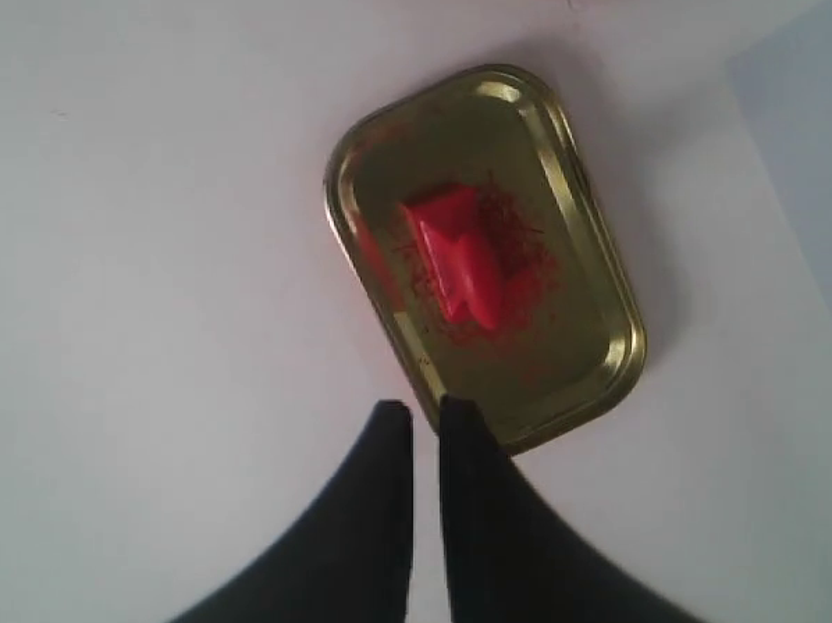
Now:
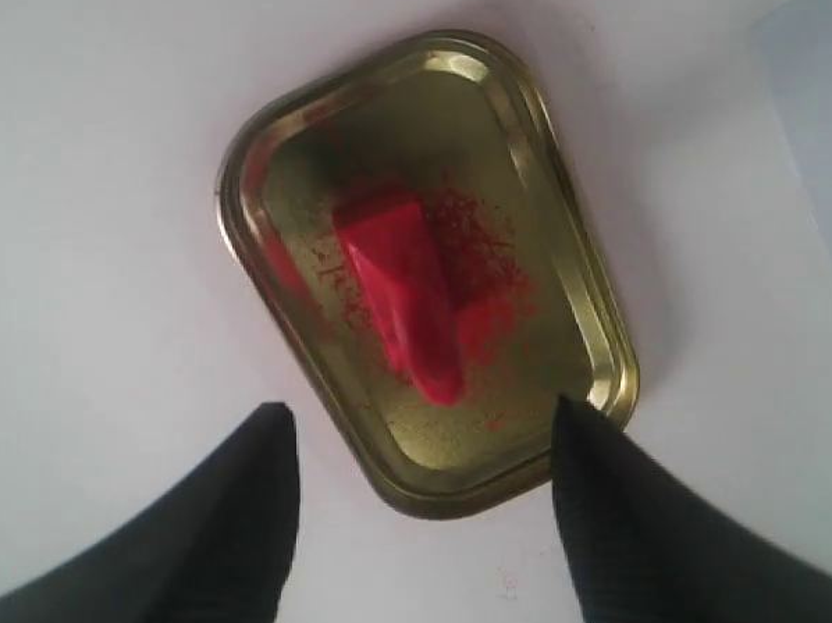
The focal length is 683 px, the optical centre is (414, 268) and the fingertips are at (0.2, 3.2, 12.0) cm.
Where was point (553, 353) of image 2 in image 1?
[574, 322]
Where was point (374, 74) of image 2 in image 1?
[438, 97]
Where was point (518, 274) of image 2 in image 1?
[546, 255]
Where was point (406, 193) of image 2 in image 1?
[462, 188]
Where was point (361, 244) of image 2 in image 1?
[429, 220]
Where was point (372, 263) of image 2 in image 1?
[437, 235]
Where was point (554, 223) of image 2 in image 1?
[575, 215]
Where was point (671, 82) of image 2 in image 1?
[667, 105]
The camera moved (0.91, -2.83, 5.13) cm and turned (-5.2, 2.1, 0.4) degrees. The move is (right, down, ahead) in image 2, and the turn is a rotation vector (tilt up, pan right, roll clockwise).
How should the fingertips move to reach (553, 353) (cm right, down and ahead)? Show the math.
Same point in image 1: (574, 322)
Lens distortion: small
Without the rotation = (574, 322) rotated by (5.2, -2.1, -0.4) degrees = (548, 259)
Shift in y = 259 - 353 = -94 px
Pixels from centre = 259 - 268 = -9 px
Depth = (focal length * move down - pixels from centre * move ahead) / shift = (683 * (-2.83) - (-9) * 5.13) / (-94) = (-1932.89 - (-46.17)) / (-94) = -1886.72 / (-94) = 20.1 cm
Right of the camera = (x - centre x) * depth / focal length = (553 - 414) * 20.1 / 683 = 4.1 cm
Down from the camera = (y - centre y) * depth / focal length = (353 - 268) * 20.1 / 683 = 2.5 cm
Offset = (right, down, depth) - fingertips = (4.1, 2.5, 20.1) - (0.2, 3.2, 12.0) = (3.9, -0.7, 8.1) cm
Is that point where the fingertips would close? no
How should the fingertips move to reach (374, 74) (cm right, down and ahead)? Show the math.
Same point in image 1: (438, 97)
Lens distortion: small
Without the rotation = (438, 97) rotated by (5.2, -2.1, -0.4) degrees = (412, 29)
Shift in y = 29 - 74 = -45 px
Pixels from centre = 29 - 268 = -239 px
Depth = (focal length * move down - pixels from centre * move ahead) / shift = (683 * (-2.83) - (-239) * 5.13) / (-45) = (-1932.89 - (-1226.07)) / (-45) = -706.82 / (-45) = 15.7 cm
Right of the camera = (x - centre x) * depth / focal length = (374 - 414) * 15.7 / 683 = -0.9 cm
Down from the camera = (y - centre y) * depth / focal length = (74 - 268) * 15.7 / 683 = -4.5 cm
Offset = (right, down, depth) - fingertips = (-0.9, -4.5, 15.7) - (0.2, 3.2, 12.0) = (-1.1, -7.7, 3.7) cm
Is that point where the fingertips would close? no
